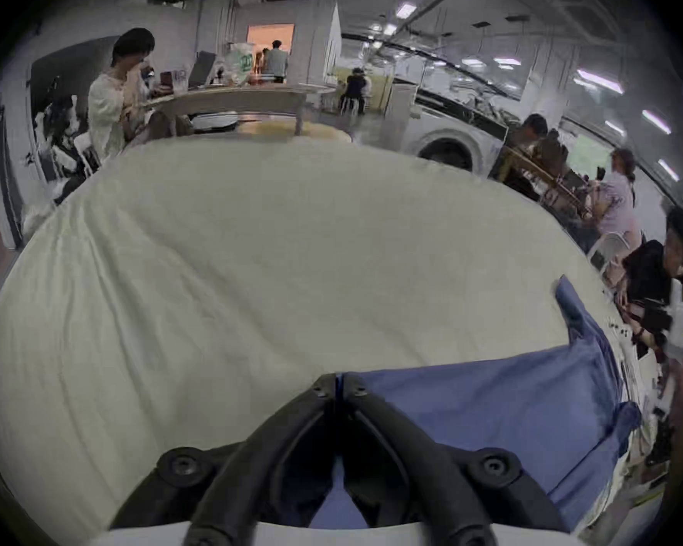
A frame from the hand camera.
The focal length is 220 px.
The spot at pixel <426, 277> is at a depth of 10.6 inches.
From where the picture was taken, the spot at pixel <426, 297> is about 9.7 inches away.
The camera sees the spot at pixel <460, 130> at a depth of 34.2 inches.
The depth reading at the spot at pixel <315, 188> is 15.0 inches.
